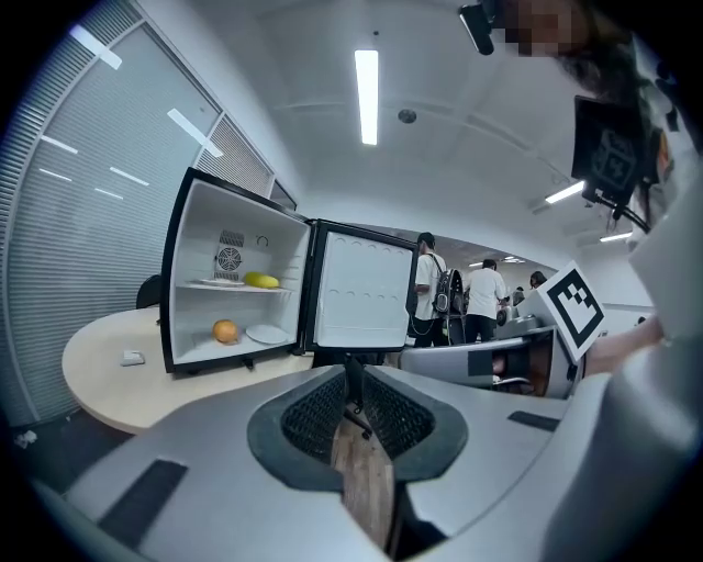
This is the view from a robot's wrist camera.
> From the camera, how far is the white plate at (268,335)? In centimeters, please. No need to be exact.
50
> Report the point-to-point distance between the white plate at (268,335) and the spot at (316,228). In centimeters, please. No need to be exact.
39
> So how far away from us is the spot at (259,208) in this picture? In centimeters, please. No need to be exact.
40
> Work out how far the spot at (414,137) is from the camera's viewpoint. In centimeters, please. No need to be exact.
212
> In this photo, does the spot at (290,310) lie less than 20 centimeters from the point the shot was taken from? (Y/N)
N.
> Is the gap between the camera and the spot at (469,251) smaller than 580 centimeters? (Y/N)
Y.
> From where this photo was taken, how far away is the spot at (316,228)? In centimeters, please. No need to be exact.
53
